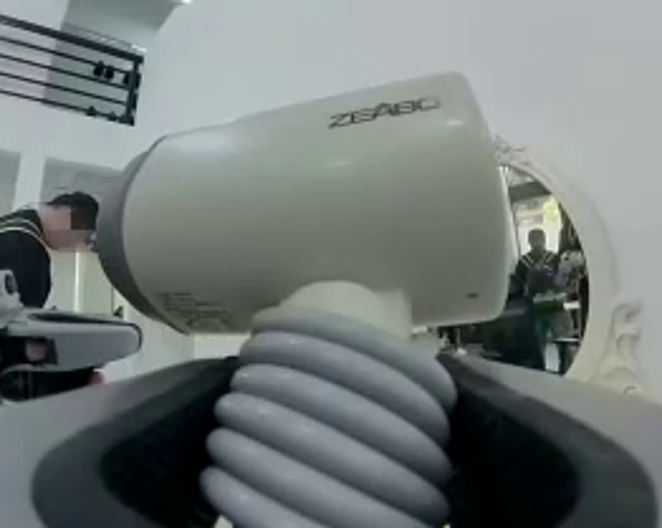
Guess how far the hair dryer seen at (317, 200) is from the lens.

~3.8 inches

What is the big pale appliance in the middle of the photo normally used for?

It is normally used to dry hair by blowing warm air.

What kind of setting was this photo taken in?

It was taken indoors, in a bright room with white walls and a black railing up high.

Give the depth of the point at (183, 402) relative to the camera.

~3.4 inches

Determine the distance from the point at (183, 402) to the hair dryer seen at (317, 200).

~2.3 inches

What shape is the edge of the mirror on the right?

The mirror has a curved, rounded edge.

